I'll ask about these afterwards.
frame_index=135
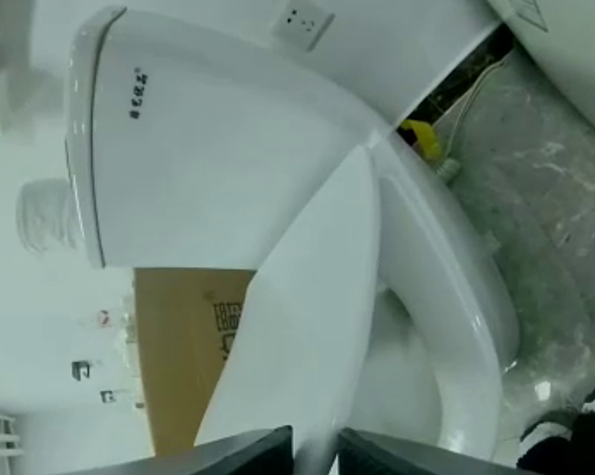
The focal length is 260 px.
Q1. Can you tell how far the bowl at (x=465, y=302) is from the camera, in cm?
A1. 19.7

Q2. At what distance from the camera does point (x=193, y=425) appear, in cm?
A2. 42.9

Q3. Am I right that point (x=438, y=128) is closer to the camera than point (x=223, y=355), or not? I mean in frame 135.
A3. No.

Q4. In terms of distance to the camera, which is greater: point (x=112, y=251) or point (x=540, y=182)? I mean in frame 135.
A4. point (x=540, y=182)

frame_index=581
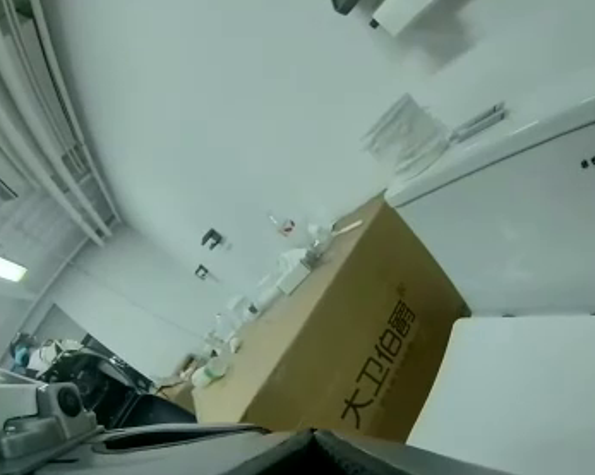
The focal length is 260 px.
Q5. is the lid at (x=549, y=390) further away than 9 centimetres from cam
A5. Yes.

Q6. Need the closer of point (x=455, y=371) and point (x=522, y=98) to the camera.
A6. point (x=522, y=98)

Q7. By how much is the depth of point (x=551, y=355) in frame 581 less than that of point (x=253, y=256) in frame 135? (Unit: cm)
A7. 23.5

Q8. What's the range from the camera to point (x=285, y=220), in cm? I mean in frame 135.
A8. 41.7

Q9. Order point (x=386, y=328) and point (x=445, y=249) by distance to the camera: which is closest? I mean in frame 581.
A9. point (x=445, y=249)

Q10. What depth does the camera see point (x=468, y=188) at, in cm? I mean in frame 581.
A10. 31.8

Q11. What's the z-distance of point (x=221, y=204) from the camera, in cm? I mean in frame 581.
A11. 143.8

